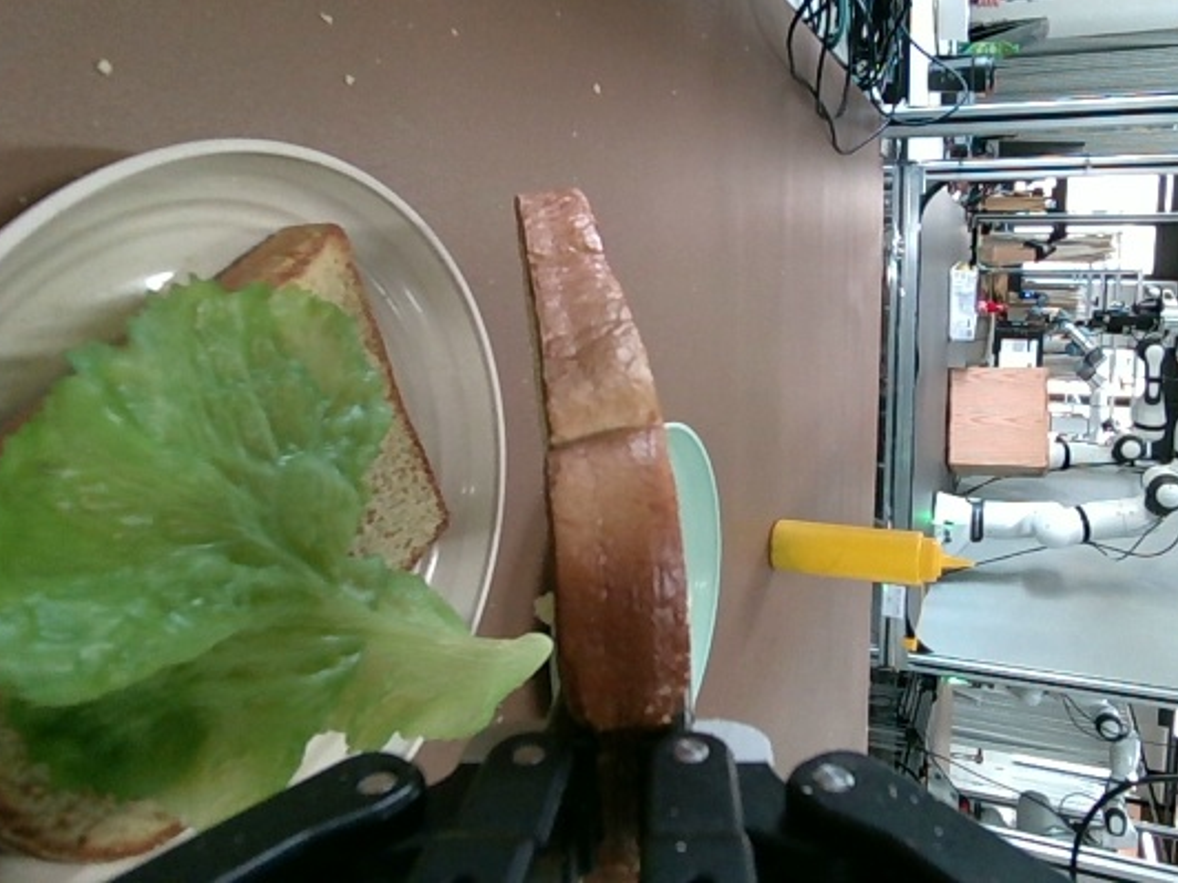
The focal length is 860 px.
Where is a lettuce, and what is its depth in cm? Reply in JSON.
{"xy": [178, 554], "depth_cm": 17.1}
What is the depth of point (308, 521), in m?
0.195
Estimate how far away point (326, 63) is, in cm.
27.2
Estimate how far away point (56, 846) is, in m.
0.186
